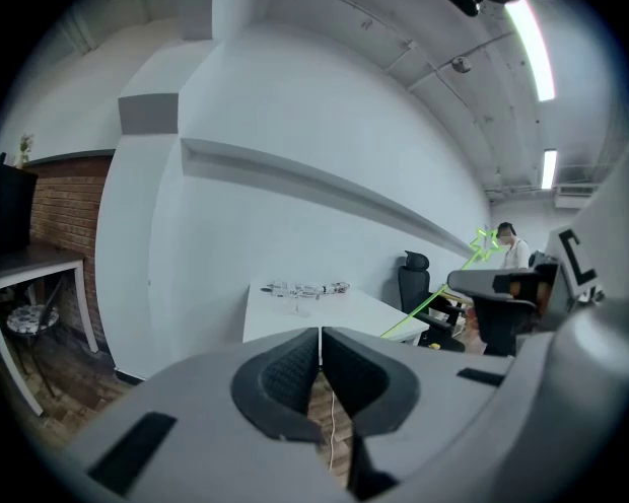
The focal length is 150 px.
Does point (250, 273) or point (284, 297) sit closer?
point (284, 297)

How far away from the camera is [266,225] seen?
34.65 inches

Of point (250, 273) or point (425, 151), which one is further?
point (425, 151)

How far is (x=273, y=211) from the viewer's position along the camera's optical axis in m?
0.89

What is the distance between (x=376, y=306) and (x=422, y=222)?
1143mm

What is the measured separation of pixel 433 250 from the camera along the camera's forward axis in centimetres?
161.5

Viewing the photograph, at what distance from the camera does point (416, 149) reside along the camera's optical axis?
3.815ft

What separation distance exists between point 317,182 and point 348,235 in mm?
441

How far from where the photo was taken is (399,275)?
44.49 inches

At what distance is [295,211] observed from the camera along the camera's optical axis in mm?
940

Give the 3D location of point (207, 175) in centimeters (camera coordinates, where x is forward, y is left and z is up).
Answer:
(72.2, 61.5, 43.2)

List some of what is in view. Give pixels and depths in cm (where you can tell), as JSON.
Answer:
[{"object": "cup", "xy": [297, 303], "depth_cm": 71.2}, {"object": "star stick", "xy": [424, 305]}]

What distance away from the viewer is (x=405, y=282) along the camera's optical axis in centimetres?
114.2

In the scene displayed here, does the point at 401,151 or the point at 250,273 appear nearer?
the point at 250,273

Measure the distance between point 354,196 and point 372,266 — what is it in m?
0.58

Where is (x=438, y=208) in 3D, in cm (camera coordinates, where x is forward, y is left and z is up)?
(135.3, -134.6, 46.6)

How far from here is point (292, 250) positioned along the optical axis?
3.122ft

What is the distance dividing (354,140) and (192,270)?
1.30 meters
